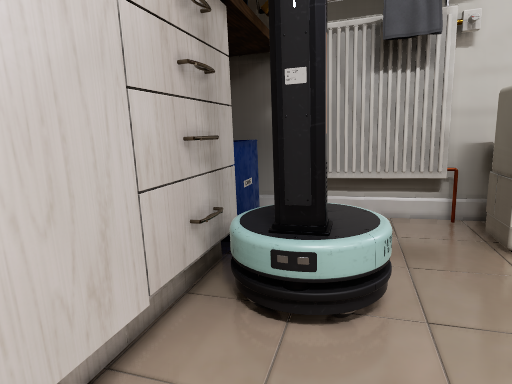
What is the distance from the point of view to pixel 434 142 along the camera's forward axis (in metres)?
1.382

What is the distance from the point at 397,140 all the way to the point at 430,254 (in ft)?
1.805

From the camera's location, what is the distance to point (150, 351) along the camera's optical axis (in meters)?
0.659

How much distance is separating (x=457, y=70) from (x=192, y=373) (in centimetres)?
152.3

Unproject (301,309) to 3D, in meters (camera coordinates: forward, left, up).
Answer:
(0.702, -0.100, -0.257)

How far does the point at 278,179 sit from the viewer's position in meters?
0.733

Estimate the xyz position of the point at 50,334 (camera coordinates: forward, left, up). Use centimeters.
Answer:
(43.1, 27.6, -19.1)

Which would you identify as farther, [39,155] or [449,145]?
[449,145]

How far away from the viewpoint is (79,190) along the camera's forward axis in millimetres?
472

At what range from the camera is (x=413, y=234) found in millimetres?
1306

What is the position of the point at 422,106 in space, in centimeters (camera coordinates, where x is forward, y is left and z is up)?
(137.7, -71.5, 36.7)

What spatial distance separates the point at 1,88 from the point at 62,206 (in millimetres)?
161

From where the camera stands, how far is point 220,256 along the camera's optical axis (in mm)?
1135

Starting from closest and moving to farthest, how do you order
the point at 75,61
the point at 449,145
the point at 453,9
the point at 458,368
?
the point at 75,61, the point at 458,368, the point at 453,9, the point at 449,145

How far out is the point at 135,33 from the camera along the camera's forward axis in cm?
58.4

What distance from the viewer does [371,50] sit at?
1.388 metres

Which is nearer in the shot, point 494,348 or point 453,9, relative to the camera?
point 494,348

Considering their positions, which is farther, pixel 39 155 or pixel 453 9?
pixel 453 9

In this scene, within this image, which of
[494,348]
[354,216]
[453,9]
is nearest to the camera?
[494,348]

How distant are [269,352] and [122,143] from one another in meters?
0.488

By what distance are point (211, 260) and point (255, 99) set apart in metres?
0.938

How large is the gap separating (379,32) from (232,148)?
2.875 feet

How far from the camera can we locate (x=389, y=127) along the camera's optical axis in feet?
4.667
